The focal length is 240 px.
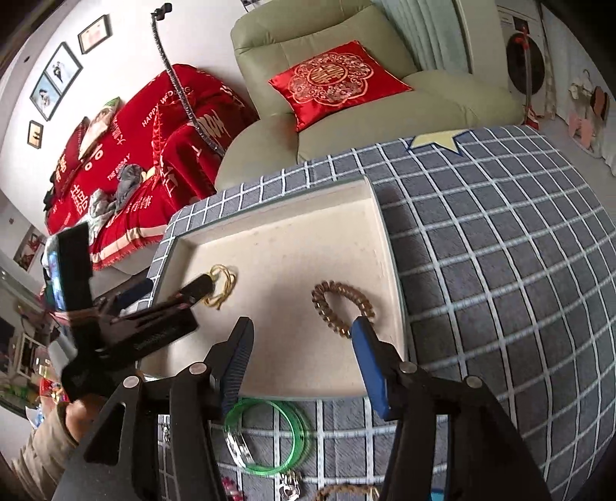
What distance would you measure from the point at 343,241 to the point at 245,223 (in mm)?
136

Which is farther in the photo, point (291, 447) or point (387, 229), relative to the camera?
point (387, 229)

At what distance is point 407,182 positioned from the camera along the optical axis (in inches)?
10.01

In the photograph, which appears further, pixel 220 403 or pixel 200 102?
pixel 200 102

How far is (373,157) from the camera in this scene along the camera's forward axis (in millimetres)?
305

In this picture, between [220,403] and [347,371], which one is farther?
[347,371]

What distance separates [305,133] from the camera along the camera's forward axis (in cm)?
64.9

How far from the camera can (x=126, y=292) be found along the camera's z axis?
20.6 cm

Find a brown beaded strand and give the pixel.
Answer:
(346,491)

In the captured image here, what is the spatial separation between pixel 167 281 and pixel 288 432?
0.254 metres

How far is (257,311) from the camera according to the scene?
23.4 cm

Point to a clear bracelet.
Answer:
(238,447)

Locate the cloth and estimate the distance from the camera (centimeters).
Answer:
(500, 269), 15.8 centimeters

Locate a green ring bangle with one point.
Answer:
(269, 435)

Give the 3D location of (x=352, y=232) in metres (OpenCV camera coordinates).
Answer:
(0.054, -0.032, 0.243)

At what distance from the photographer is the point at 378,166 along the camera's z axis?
0.948ft

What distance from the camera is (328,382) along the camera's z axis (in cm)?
17.3

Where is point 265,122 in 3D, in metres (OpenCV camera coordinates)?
(-0.129, -0.501, 0.734)

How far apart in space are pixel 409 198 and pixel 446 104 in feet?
1.651

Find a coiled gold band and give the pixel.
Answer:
[342,304]

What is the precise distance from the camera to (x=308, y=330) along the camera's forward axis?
8.00 inches

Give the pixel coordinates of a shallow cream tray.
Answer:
(269,216)

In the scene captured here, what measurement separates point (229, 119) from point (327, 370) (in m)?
1.237
